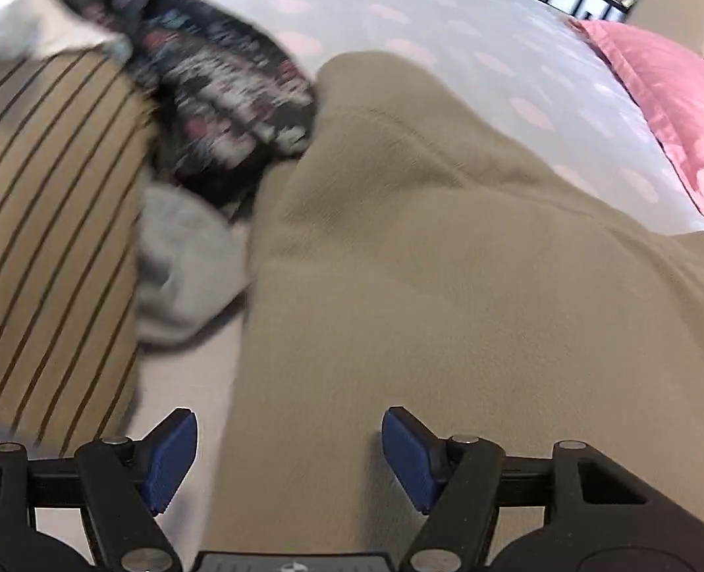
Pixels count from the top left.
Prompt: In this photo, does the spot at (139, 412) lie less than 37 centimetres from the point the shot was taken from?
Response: yes

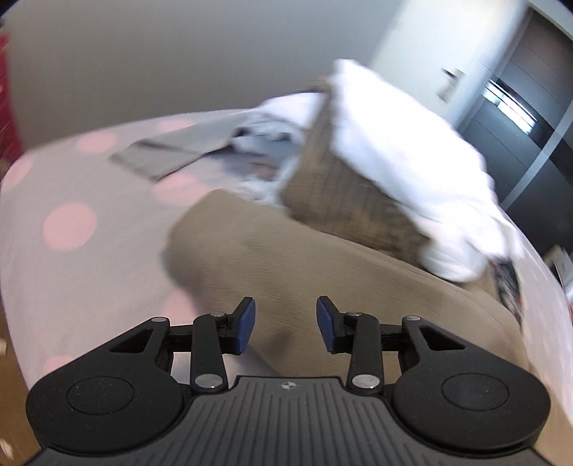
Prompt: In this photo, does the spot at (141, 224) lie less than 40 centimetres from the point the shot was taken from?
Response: yes

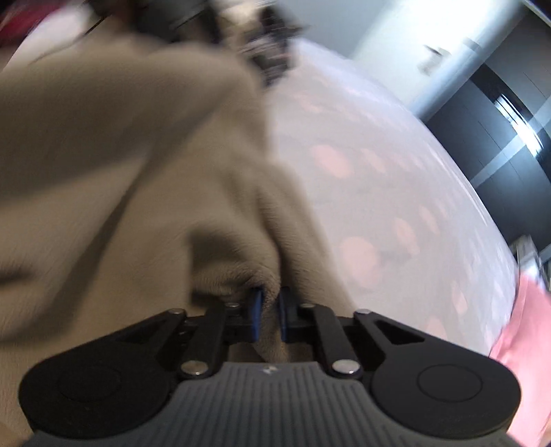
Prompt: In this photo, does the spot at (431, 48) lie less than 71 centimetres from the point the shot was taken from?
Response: no

